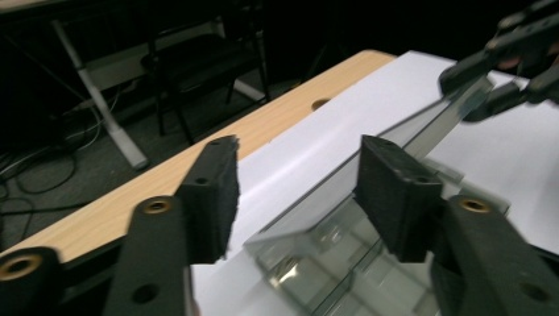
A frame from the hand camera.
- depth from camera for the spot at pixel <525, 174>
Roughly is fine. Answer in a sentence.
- The spot at pixel <525, 174> appears at a camera distance of 0.3 meters.
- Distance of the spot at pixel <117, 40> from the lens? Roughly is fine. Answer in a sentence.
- Seen from the camera, the spot at pixel <117, 40> lies at a depth of 1.4 meters.
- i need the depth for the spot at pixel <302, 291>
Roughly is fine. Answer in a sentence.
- The distance from the camera to the spot at pixel <302, 291> comes out to 0.2 meters.
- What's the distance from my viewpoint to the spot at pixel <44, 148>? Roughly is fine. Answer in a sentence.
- The depth of the spot at pixel <44, 148> is 1.5 meters.
